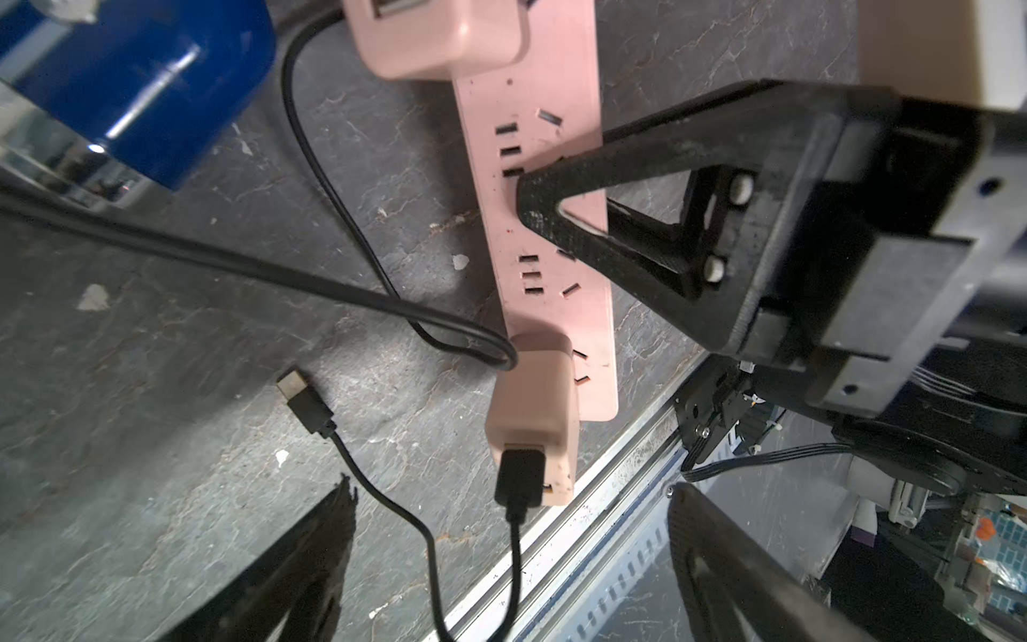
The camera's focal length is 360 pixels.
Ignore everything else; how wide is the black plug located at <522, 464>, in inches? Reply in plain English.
To grasp the black plug located at <522, 464>, the gripper must open about 0.5 in.
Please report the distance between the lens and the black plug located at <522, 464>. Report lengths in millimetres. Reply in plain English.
Relative to the camera, the black plug located at <522, 464> sits at a depth of 108 mm.
